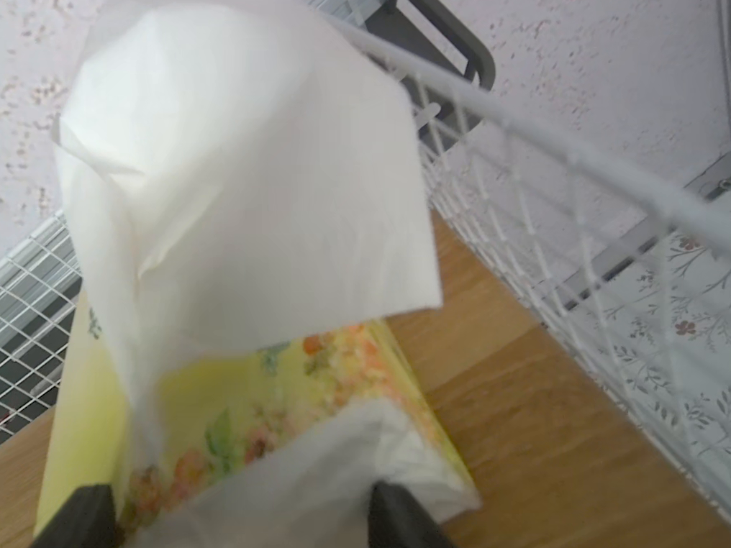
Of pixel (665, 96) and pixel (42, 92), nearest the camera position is pixel (42, 92).
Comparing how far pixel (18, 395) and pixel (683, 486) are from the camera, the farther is pixel (18, 395).
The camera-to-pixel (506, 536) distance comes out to 115 millimeters.
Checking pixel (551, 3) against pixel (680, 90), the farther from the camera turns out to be pixel (680, 90).
